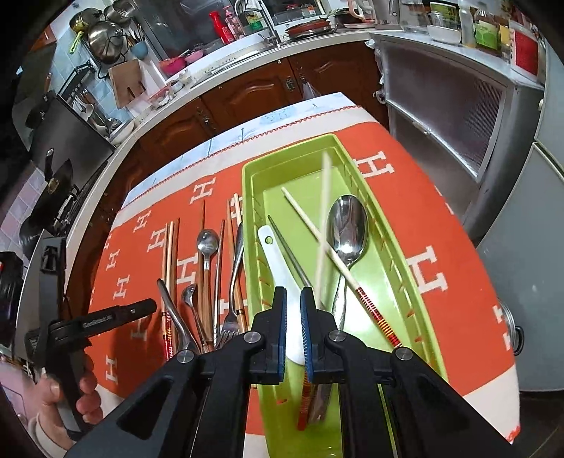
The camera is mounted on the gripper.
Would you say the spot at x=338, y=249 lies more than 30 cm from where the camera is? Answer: No
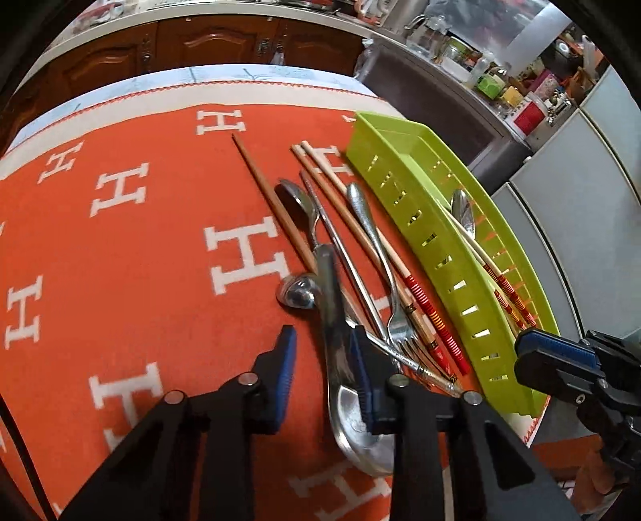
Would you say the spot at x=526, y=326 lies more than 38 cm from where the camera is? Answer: No
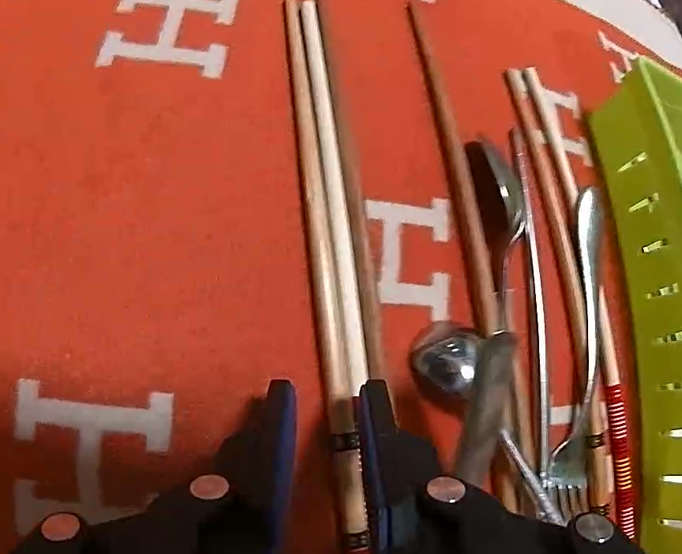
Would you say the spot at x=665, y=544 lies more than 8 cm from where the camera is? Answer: Yes
